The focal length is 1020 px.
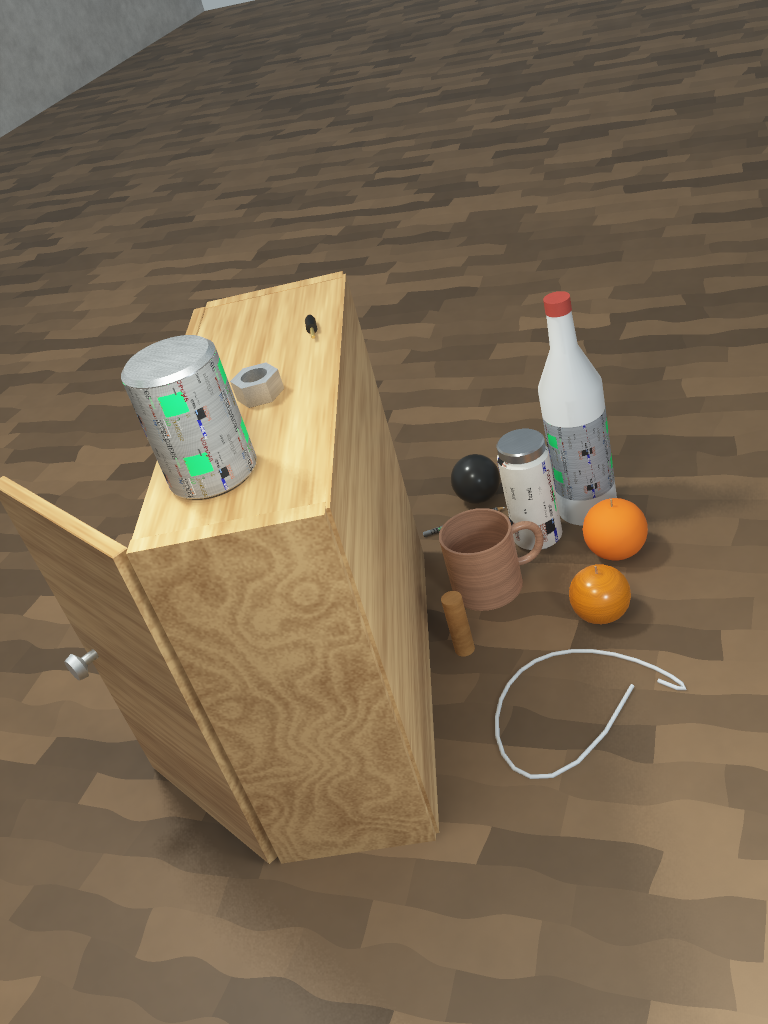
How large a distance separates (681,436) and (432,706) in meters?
0.554

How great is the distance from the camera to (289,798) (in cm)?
93.4

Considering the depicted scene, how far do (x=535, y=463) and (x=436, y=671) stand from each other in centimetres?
27.0

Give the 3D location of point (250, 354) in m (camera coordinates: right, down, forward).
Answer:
(-0.130, -0.153, 0.988)

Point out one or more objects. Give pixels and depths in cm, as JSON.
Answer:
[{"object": "jar", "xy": [529, 486], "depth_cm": 120.9}, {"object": "nut", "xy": [257, 385], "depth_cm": 88.8}]

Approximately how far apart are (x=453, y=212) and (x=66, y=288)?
37.65 inches

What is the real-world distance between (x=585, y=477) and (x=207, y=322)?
1.617ft

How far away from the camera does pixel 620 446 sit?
1.409 meters

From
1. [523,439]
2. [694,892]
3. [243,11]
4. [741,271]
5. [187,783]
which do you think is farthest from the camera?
[243,11]

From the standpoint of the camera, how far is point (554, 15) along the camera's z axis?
11.486 feet

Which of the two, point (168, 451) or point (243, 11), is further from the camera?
point (243, 11)

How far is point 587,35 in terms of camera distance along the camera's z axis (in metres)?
3.187

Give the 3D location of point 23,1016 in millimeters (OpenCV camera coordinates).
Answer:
(-329, 461, 927)

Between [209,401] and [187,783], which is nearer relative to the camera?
[209,401]

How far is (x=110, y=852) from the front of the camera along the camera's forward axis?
3.458ft

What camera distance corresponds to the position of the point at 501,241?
2.068 m

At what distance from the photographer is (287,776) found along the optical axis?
36.04 inches

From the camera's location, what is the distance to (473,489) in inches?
52.84
